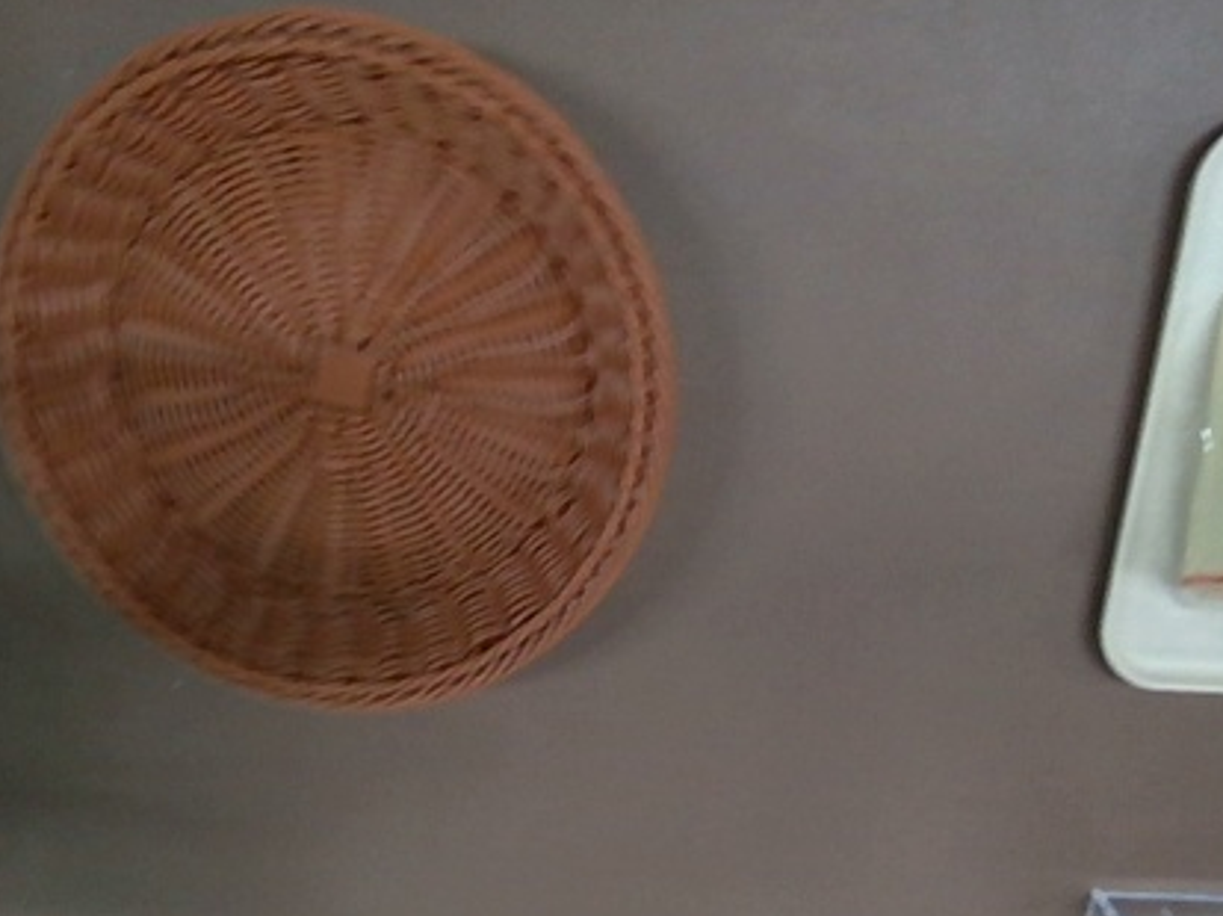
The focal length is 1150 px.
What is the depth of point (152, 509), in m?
0.54
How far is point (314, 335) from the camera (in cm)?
52.2
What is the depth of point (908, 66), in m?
0.48
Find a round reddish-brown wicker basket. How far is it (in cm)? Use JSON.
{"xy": [335, 344], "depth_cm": 52.3}
